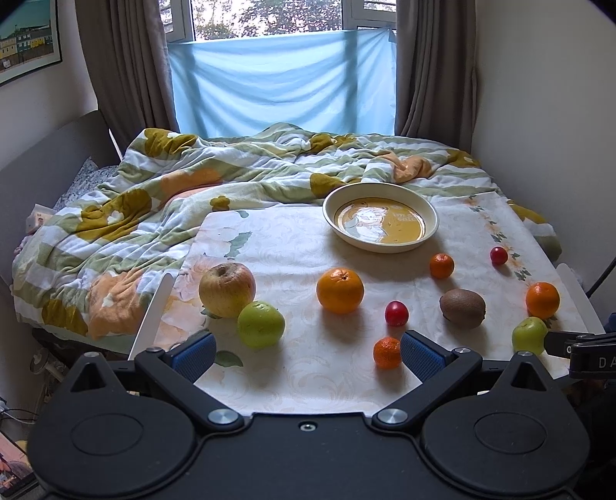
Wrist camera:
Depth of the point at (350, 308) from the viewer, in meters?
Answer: 0.334 meters
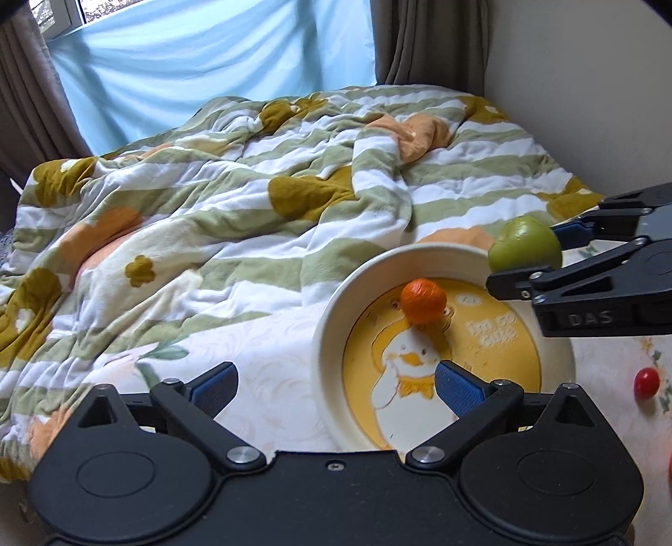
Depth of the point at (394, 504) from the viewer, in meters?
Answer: 0.048 meters
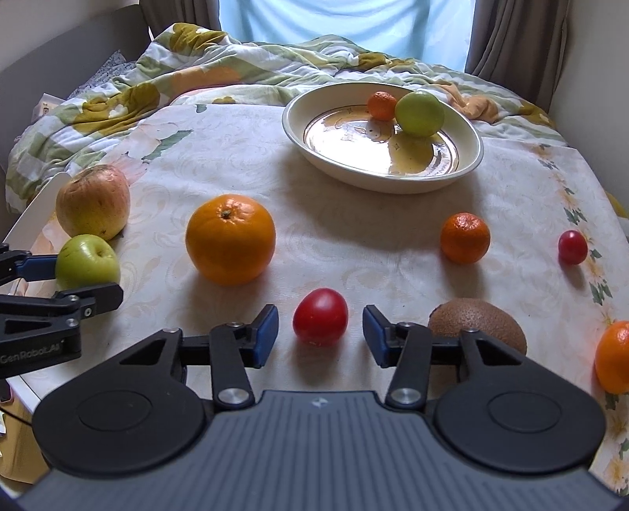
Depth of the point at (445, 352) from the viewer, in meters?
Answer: 0.086 meters
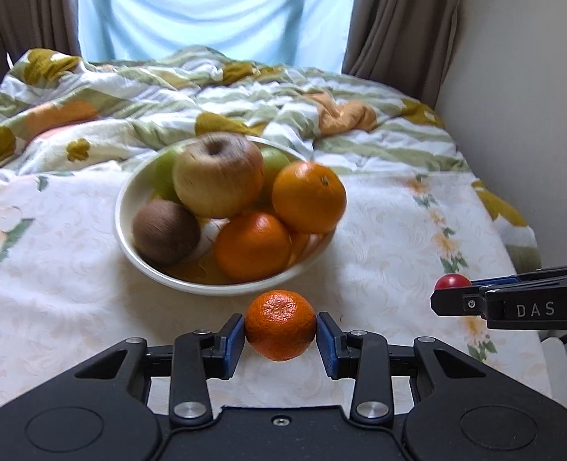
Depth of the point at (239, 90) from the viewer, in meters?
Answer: 0.908 meters
